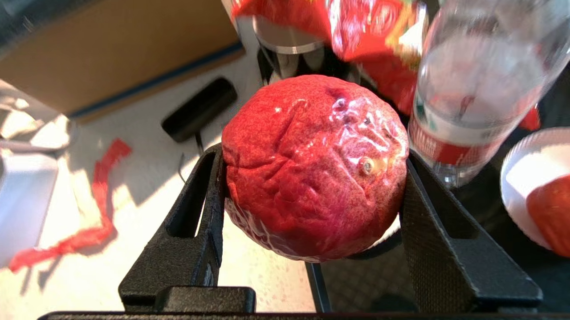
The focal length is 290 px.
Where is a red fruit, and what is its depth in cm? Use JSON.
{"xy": [315, 138], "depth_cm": 8.3}
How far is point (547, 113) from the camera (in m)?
0.26
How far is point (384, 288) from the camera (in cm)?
24.8
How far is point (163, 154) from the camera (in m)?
0.38
